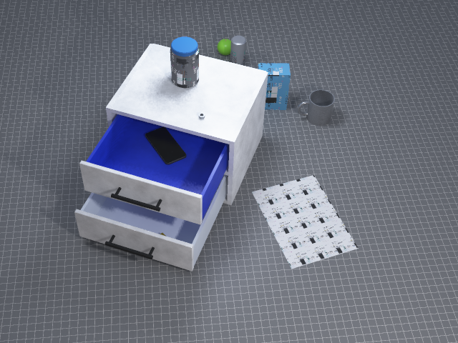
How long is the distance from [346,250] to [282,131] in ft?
1.654

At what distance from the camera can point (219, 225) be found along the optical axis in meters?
1.994

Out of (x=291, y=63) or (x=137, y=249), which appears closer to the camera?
(x=137, y=249)

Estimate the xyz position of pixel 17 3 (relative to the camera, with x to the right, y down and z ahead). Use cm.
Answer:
(-83.4, -66.2, 269.6)

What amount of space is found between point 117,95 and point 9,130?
1.606 ft

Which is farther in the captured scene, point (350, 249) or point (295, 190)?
point (295, 190)

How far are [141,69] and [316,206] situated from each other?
0.665 metres

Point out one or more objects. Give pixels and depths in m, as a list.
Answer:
- box [276,85]: 2.248 m
- jar [184,62]: 1.906 m

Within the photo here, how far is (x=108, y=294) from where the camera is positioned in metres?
1.830

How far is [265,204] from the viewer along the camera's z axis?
2.053 metres

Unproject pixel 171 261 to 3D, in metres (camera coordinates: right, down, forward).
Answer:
(-0.157, 0.245, 1.865)

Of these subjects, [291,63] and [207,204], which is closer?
[207,204]

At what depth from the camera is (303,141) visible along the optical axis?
223.3 cm

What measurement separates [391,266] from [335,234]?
0.185m

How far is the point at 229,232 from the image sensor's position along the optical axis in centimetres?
197.8

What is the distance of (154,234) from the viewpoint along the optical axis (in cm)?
180.9

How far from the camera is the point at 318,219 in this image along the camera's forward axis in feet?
6.630

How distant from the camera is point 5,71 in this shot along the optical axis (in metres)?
2.424
